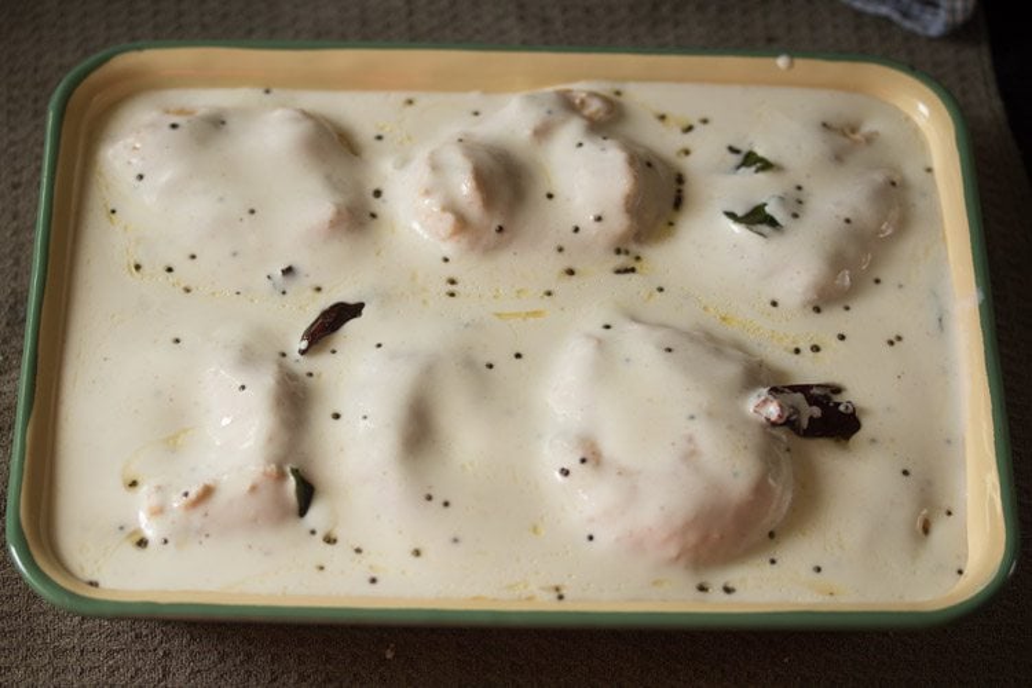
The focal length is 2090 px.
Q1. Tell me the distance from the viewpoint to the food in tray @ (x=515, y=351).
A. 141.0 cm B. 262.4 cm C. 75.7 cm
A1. C

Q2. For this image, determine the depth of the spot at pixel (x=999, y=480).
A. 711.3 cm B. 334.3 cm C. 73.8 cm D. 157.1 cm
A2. C

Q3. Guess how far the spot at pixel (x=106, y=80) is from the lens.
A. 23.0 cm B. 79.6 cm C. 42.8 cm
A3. B

